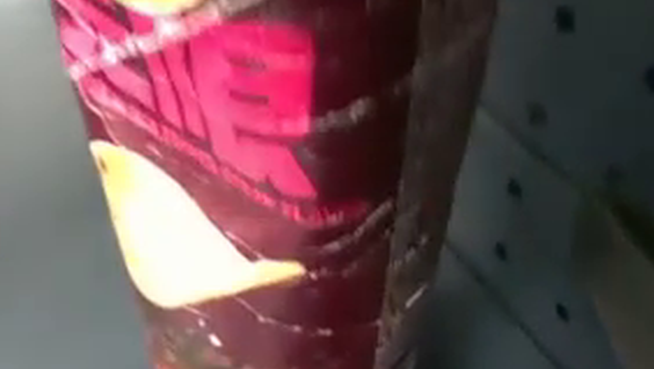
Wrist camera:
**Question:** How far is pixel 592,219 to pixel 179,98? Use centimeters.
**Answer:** approx 6.5cm

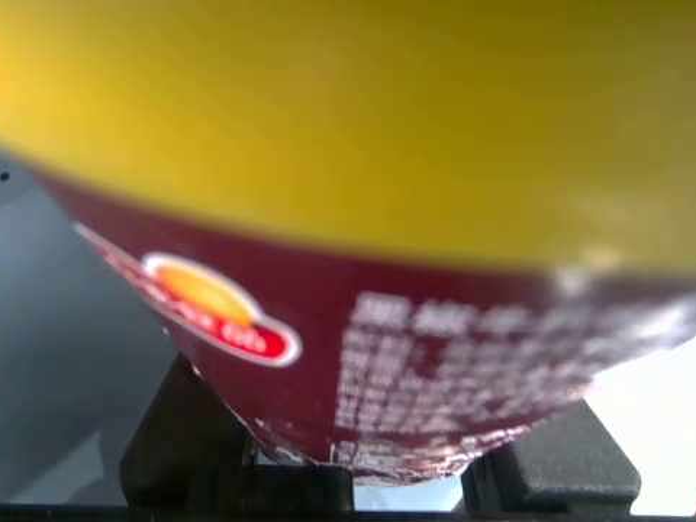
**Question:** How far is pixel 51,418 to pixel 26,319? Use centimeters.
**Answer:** approx 5.0cm

